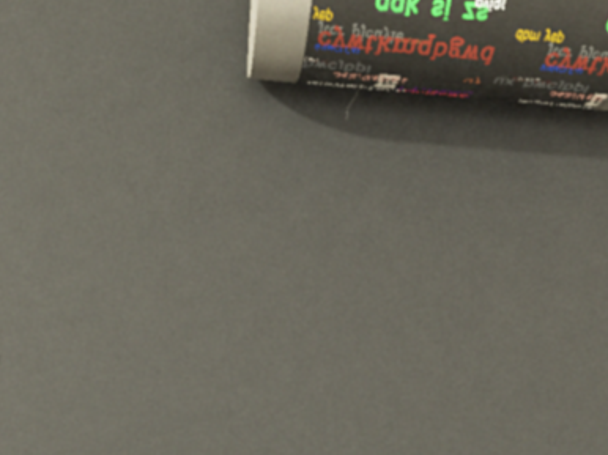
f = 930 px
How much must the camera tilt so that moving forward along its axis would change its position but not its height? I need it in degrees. 50°
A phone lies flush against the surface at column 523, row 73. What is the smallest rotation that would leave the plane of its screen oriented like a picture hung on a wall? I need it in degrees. 6°
